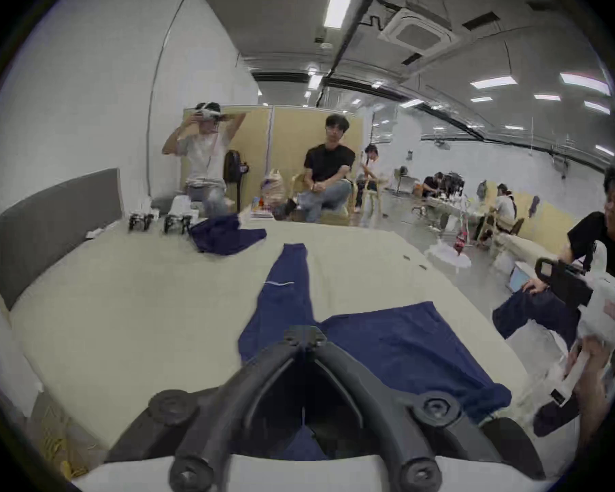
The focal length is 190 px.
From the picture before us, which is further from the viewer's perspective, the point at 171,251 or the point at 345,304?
the point at 171,251

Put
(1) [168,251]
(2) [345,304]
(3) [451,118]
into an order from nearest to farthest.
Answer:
(2) [345,304] < (1) [168,251] < (3) [451,118]

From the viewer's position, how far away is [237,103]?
318.5 centimetres

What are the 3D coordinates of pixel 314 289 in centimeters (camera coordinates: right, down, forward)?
(2.1, 13.8, 59.5)

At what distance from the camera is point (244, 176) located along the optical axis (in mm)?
1905

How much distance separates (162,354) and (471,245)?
396.2 cm

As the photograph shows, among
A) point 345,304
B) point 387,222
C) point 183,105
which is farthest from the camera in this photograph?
point 387,222

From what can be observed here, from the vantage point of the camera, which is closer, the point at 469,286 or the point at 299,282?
the point at 299,282

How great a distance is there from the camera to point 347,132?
5.773 feet

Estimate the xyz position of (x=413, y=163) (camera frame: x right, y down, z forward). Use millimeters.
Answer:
(4472, -3450, 6842)

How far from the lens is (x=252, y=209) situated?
5.791 feet

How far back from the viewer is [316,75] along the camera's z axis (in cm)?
428.7

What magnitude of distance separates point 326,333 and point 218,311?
28.4 centimetres

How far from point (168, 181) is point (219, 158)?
0.791 metres

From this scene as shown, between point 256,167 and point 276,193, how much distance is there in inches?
15.12

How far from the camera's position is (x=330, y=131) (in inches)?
57.60

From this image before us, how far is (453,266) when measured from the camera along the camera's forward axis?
918 millimetres

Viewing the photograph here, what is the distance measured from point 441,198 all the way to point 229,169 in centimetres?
431.4

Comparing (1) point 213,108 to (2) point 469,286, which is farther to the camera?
(2) point 469,286

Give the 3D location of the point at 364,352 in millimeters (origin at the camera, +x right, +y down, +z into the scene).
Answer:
(127, 237, 378)

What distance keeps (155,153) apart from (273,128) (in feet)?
3.998

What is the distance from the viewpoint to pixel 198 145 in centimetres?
119.7

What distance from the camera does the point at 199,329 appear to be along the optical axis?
0.392 meters
